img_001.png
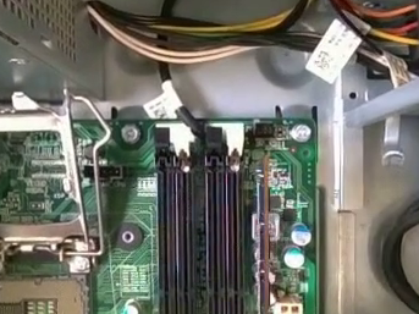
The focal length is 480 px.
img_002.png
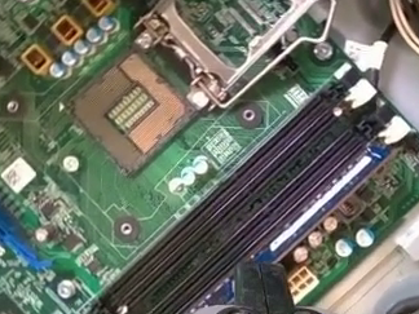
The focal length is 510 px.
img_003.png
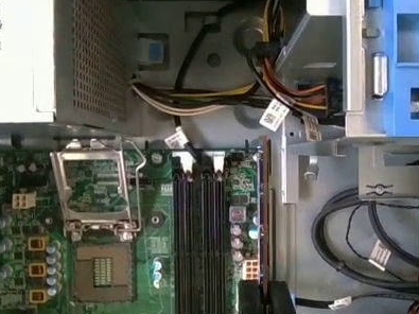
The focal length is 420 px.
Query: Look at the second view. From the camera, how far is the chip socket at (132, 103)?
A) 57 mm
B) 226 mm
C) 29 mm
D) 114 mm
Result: B)
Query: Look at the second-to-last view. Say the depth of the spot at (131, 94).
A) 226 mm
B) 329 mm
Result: A)
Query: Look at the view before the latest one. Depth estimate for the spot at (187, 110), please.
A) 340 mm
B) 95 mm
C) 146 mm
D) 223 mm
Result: D)
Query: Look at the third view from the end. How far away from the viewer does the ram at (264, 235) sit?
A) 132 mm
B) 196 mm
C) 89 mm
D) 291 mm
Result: B)
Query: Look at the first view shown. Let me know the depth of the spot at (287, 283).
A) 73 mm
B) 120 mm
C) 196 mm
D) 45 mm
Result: C)
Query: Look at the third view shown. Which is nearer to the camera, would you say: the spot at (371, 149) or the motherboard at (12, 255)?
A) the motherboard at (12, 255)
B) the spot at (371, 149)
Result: B)
